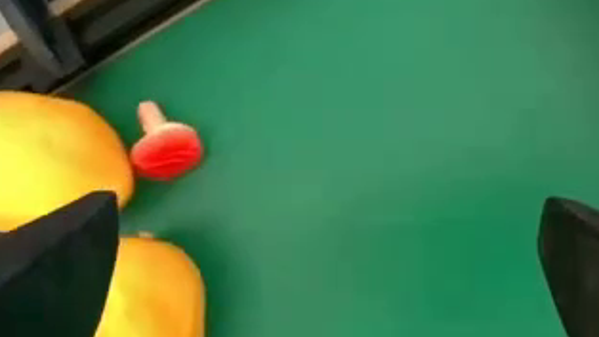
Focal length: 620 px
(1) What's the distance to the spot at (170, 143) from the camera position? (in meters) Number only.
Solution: 0.25
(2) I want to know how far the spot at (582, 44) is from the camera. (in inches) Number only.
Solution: 9
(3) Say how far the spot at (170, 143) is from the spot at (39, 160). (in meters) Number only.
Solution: 0.05
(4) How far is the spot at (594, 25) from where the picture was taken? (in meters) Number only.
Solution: 0.23
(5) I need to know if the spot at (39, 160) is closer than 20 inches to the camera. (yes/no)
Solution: Yes.
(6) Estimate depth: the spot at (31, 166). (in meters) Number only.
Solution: 0.22
